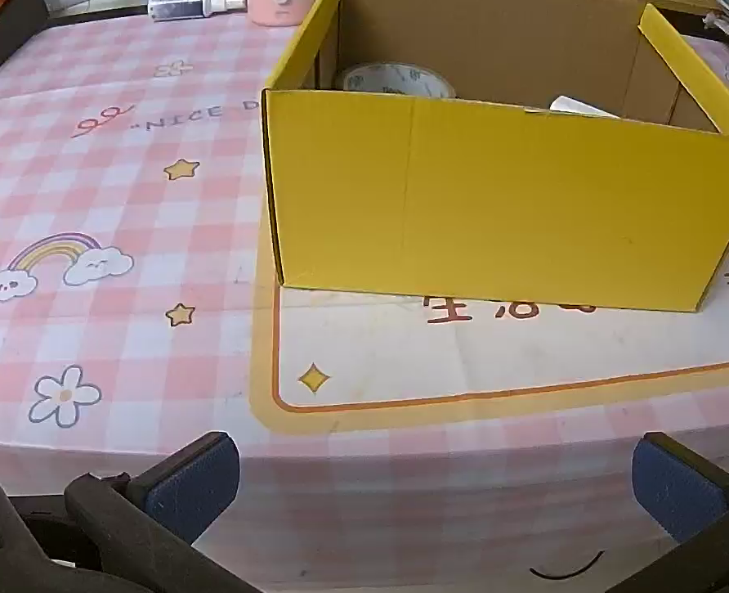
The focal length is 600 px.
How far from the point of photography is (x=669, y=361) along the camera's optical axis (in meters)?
0.30

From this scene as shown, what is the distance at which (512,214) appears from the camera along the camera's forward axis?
0.28m

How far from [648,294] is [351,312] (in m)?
0.16

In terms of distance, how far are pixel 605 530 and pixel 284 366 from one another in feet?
0.70

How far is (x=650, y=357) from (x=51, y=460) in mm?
309

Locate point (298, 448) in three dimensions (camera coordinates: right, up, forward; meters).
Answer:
(-0.030, -0.067, 0.263)

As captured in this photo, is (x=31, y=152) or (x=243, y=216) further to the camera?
(x=31, y=152)

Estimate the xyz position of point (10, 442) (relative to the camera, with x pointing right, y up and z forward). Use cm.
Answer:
(-17.5, -7.0, 25.8)

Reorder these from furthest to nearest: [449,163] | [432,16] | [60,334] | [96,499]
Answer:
1. [432,16]
2. [60,334]
3. [449,163]
4. [96,499]

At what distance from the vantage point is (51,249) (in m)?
0.36

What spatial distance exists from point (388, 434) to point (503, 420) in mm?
54

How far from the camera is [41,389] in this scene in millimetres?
281

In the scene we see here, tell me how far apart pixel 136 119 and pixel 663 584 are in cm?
50.6

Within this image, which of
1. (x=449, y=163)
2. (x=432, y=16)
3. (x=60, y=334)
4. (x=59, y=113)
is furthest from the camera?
(x=59, y=113)

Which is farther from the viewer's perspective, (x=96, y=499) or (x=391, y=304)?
(x=391, y=304)

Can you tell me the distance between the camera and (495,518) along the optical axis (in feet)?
0.98

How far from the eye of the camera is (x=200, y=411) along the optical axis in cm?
27.6

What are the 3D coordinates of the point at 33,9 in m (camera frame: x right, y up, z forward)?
(-0.442, 0.366, 0.649)

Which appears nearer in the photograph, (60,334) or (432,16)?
(60,334)

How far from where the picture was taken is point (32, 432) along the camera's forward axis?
0.863 ft

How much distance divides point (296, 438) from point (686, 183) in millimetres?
217

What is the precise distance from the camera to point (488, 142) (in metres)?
0.26

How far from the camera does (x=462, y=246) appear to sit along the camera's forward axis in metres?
0.30
